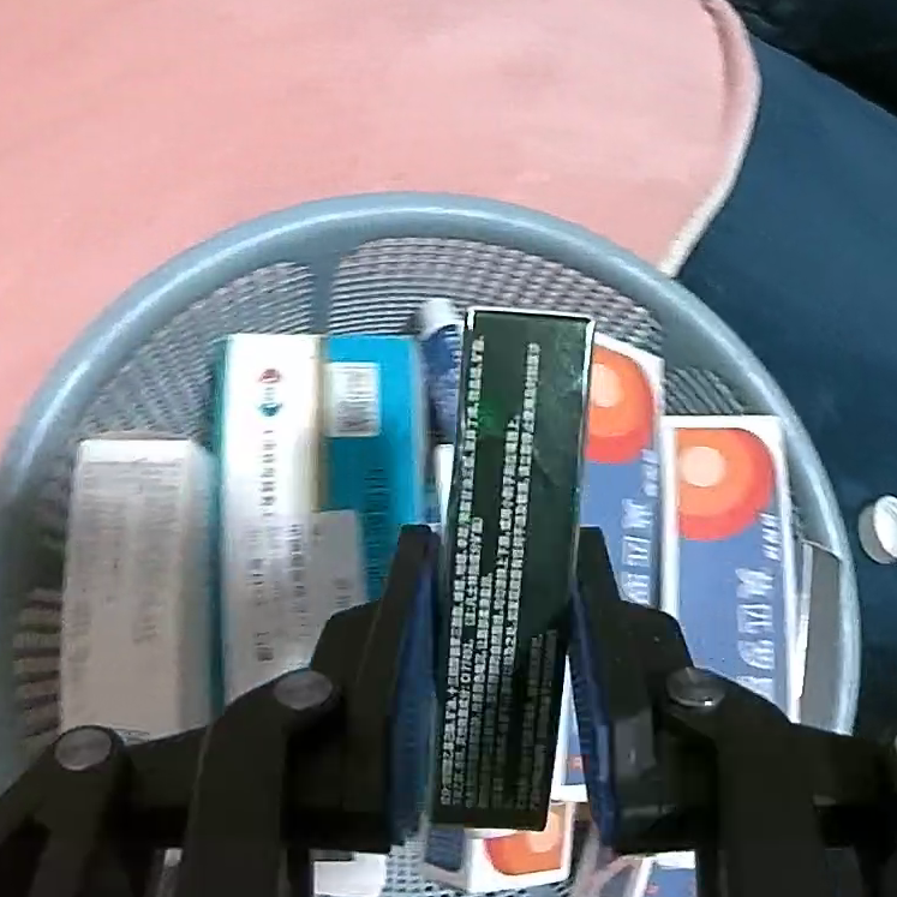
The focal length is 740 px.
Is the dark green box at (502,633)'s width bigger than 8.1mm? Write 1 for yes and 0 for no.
1
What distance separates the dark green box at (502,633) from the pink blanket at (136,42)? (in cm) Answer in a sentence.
distance from the dark green box at (502,633) to the pink blanket at (136,42) is roughly 31.7cm
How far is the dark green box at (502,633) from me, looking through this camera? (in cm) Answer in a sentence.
From the viewpoint of this photo, the dark green box at (502,633) is 10.3cm away.
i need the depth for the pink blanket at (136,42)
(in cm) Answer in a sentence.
The pink blanket at (136,42) lies at roughly 28.9cm from the camera.
